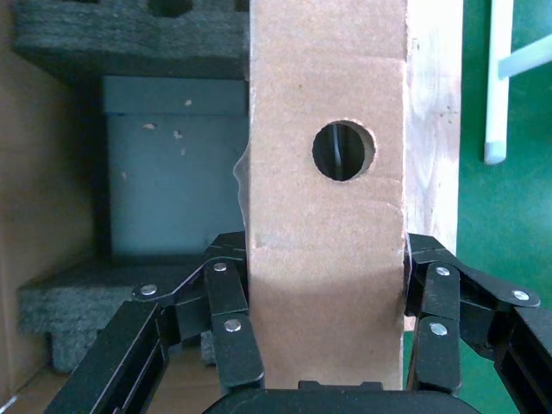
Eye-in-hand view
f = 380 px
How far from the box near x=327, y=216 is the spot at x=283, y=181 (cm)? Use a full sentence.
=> The spot at x=283, y=181 and the box near x=327, y=216 are 1.7cm apart.
